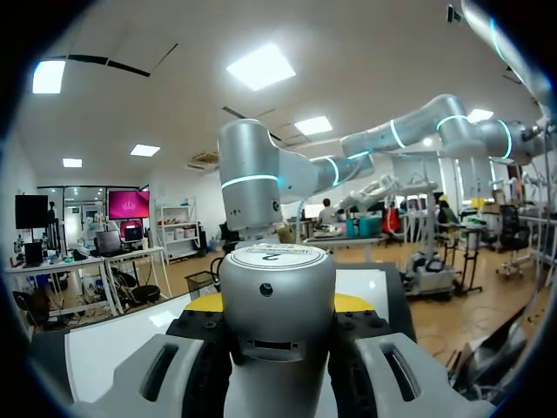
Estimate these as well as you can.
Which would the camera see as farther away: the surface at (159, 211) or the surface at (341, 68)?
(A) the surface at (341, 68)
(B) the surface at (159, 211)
(B) the surface at (159, 211)
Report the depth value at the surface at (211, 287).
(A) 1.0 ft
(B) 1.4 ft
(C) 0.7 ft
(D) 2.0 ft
(B) 1.4 ft
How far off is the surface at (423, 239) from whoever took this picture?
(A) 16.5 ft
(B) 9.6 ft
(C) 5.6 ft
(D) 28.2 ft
(C) 5.6 ft
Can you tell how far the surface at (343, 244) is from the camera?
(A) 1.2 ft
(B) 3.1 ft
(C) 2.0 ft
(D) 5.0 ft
(D) 5.0 ft
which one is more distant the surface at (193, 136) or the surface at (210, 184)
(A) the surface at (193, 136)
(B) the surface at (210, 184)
(B) the surface at (210, 184)
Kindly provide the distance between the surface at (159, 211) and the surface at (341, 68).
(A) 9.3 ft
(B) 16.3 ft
(B) 16.3 ft
